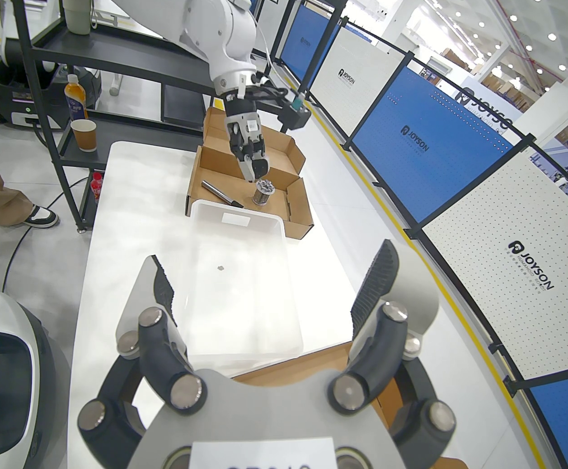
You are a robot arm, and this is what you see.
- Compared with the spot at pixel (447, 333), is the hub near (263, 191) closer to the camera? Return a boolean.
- true
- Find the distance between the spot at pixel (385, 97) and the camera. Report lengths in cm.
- Somewhere near 210.1 cm.
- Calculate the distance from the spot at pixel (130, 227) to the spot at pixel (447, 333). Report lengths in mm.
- About 1836 mm apart.
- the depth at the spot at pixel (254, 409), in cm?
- Somewhere near 5.5 cm.
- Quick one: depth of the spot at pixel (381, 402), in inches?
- Roughly 16.4 in.
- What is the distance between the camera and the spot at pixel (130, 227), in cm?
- Approximately 41.5 cm.
